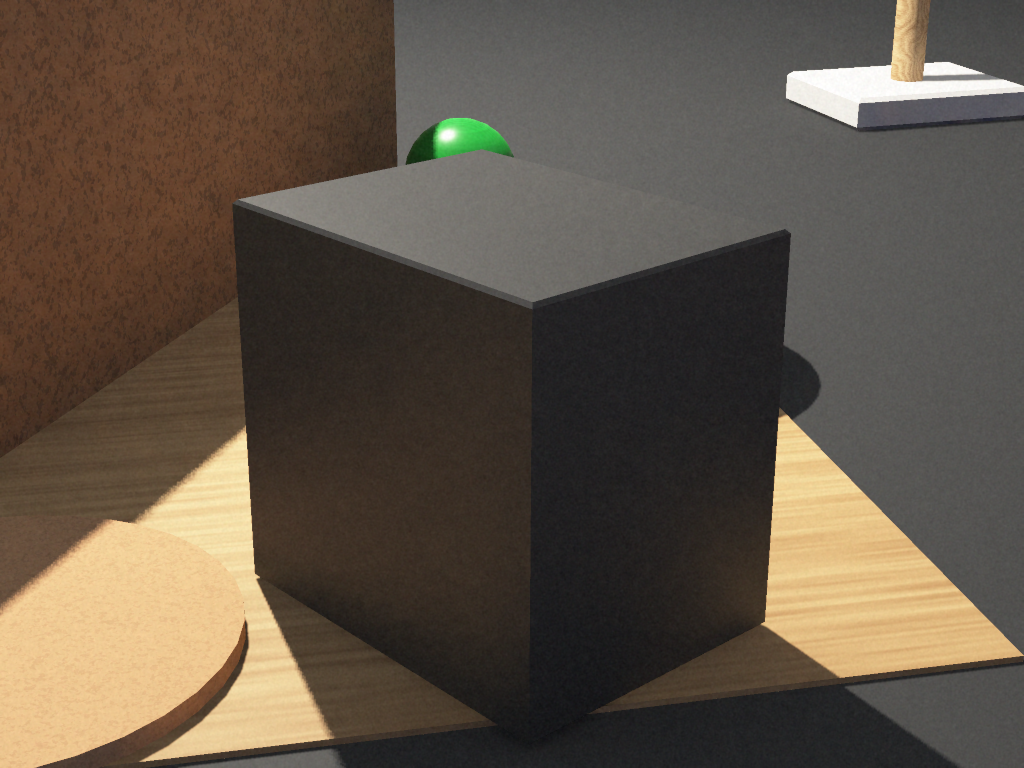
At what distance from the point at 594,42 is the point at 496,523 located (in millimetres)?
716

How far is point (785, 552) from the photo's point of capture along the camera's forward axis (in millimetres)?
354

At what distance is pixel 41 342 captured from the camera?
41.1 centimetres

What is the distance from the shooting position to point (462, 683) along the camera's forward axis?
29.5 centimetres

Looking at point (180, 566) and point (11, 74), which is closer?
point (180, 566)

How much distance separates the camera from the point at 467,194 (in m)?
0.317

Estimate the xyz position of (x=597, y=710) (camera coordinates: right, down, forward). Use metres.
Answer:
(0.015, 0.059, 0.297)

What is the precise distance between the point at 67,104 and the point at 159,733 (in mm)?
186

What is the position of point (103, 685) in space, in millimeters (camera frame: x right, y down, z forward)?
(-73, 54, 296)

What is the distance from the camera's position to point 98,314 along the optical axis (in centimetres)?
43.5

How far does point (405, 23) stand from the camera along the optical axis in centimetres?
101.7

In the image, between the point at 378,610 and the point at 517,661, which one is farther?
the point at 378,610

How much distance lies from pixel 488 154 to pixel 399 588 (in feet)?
0.322

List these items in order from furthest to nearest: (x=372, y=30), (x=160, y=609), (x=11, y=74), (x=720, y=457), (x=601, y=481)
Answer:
(x=372, y=30) > (x=11, y=74) > (x=160, y=609) > (x=720, y=457) > (x=601, y=481)

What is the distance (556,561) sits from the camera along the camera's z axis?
276 mm

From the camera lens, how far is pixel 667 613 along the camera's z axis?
301 millimetres

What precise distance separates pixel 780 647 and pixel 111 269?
0.216 meters
